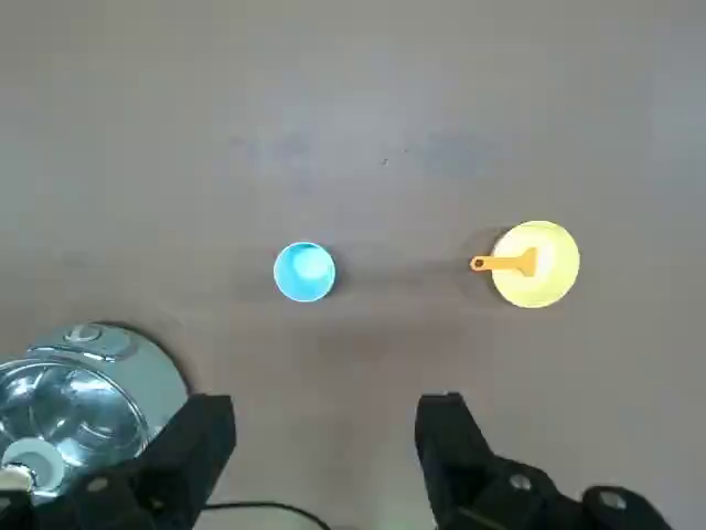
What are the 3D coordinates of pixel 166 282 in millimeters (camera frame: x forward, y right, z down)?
(621, -278, 18)

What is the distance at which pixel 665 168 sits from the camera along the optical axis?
1.943 feet

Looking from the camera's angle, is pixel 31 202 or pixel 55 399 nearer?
pixel 55 399

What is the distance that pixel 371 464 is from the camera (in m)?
0.675

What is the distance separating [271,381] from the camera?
2.131 ft

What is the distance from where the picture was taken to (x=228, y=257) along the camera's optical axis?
2.014 feet

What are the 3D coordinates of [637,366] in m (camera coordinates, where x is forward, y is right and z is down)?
(0.645, 0.428, 0.147)

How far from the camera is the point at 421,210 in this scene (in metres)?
0.602

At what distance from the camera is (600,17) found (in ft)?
1.829

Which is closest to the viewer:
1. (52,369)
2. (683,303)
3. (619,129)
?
(52,369)

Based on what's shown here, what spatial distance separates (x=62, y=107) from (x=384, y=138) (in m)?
0.441

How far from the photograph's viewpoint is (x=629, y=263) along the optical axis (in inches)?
24.27

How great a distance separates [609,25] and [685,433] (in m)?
0.617

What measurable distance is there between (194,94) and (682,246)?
0.721 m

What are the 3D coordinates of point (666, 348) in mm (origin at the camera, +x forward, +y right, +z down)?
(640, 470, 119)

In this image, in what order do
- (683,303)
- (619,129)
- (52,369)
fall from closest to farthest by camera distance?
1. (52,369)
2. (619,129)
3. (683,303)

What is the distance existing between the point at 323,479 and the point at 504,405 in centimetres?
30.9

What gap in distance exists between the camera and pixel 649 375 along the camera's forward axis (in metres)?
0.648

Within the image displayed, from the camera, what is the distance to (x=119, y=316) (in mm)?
631

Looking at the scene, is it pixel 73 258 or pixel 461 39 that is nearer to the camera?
pixel 461 39

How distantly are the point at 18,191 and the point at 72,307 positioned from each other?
0.178 meters

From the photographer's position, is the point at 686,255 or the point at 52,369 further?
the point at 686,255

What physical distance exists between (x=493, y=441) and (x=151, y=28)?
77.1 centimetres
